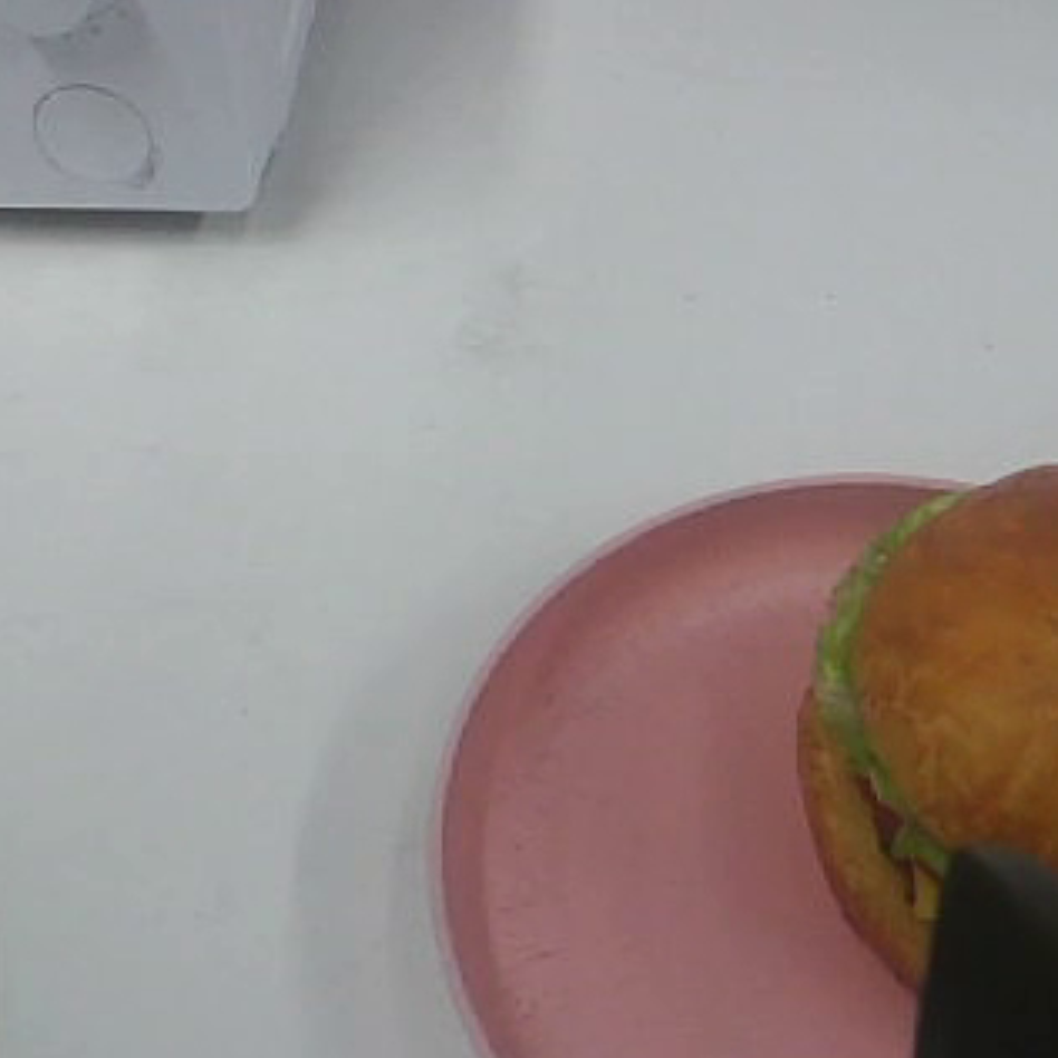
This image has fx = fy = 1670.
Between the round button at (95, 135) and the pink plate, which is further from where the shot was taken? Reply in plain English. Between the pink plate and the round button at (95, 135), the more distant from the lens is the round button.
I'm curious how wide the round button at (95, 135) is. In centimetres, please. No need to be exact. Reply in plain English. For the round button at (95, 135), the width is 3 centimetres.
